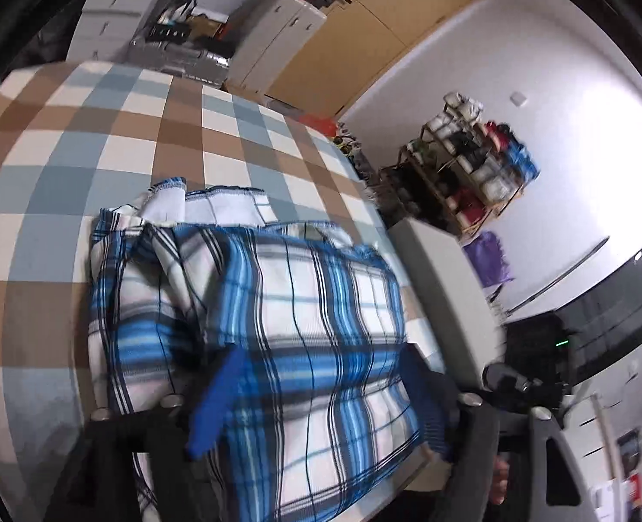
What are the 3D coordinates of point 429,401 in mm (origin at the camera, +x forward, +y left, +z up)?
(80, -39, -49)

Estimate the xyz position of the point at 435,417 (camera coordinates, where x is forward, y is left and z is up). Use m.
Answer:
(0.073, -0.040, -0.053)

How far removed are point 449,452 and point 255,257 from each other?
140mm

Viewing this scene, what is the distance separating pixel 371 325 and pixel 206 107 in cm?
42.0

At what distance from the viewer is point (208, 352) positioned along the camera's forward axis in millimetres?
121

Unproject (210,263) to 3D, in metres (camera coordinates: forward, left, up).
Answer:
(0.138, 0.061, -0.001)

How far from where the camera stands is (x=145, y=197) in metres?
0.214

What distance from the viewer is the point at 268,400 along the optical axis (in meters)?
0.129

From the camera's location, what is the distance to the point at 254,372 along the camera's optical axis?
129 mm

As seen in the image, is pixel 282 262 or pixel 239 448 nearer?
pixel 239 448

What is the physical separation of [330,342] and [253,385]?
2.45 inches

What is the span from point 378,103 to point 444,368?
2.063 m

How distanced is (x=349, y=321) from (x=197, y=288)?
0.362 ft

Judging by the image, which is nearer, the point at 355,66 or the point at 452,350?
the point at 452,350

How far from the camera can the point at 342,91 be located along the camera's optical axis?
171.1 cm

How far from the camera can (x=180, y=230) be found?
0.147 m

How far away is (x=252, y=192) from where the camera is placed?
0.319 m

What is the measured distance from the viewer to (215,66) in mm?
800

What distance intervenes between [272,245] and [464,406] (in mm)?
141

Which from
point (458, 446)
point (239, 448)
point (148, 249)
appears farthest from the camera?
point (148, 249)

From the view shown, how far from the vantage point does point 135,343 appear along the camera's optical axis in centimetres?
11.2

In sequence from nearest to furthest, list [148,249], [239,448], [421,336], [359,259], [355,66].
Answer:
[239,448], [148,249], [359,259], [421,336], [355,66]

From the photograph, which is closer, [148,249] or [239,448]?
[239,448]
